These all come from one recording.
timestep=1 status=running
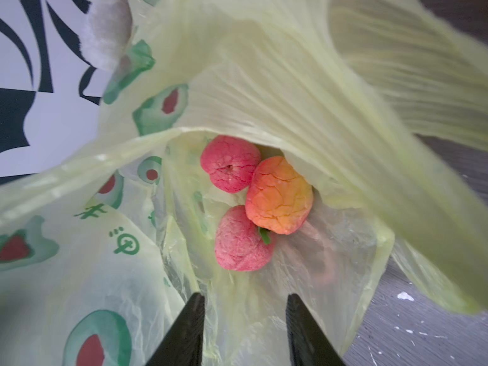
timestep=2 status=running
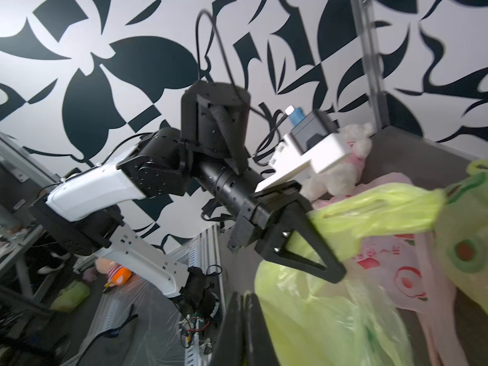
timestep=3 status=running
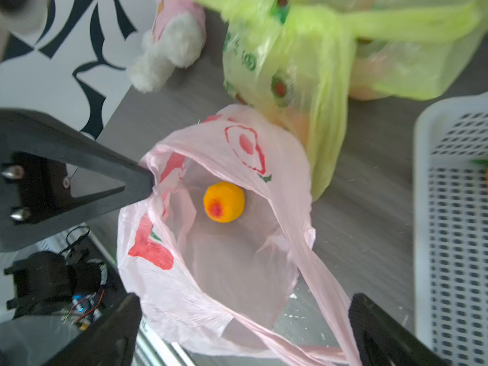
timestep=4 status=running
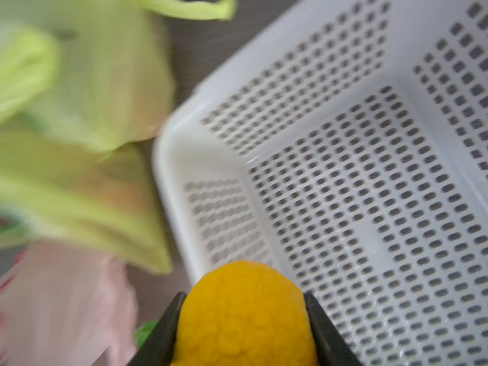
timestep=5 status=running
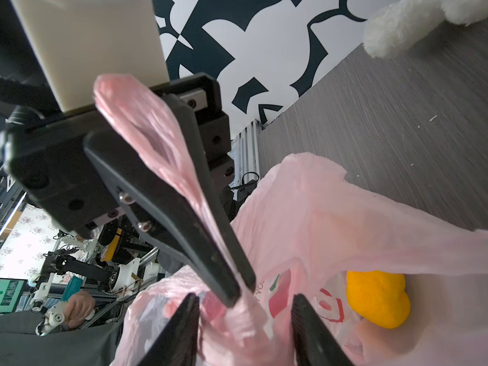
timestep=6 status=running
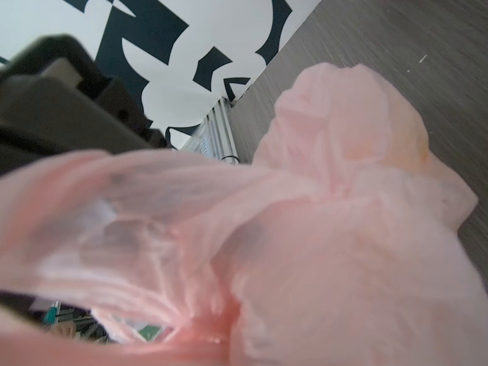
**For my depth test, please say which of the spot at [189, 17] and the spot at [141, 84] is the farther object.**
The spot at [141, 84].

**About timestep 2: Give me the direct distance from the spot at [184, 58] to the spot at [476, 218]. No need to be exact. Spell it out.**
Sixty-seven centimetres.

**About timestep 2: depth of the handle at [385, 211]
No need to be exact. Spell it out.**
Fifteen centimetres.

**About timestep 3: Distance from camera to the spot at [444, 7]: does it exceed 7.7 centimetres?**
Yes.

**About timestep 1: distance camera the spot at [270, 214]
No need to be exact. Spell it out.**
Seventeen centimetres.

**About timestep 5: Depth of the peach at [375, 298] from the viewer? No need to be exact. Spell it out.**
Twenty-one centimetres.

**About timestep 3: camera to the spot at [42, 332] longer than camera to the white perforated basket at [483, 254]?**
Yes.

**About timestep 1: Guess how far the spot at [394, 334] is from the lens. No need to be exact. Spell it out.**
Eighteen centimetres.

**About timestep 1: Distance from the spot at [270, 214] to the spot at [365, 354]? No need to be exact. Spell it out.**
Seventeen centimetres.

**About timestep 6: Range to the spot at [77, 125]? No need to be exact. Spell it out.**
Seven centimetres.

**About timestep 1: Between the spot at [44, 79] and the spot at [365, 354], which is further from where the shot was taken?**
The spot at [44, 79].

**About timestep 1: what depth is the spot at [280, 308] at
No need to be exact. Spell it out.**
Twenty-two centimetres.

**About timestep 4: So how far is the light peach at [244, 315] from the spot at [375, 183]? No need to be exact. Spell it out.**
Nineteen centimetres.

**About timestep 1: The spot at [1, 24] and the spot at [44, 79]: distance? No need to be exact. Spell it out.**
Nine centimetres.

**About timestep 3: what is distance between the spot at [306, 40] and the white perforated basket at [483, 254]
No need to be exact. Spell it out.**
Thirty-four centimetres.

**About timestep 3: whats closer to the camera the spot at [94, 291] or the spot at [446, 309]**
The spot at [446, 309].

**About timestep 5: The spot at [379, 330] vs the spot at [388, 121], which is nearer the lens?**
The spot at [379, 330].

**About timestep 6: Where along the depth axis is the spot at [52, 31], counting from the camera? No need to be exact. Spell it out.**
Forty-two centimetres.

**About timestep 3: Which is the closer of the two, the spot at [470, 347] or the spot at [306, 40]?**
The spot at [306, 40].

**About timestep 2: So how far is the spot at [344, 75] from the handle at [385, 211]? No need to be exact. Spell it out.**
Sixty-eight centimetres.

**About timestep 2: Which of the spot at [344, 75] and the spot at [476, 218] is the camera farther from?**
The spot at [344, 75].

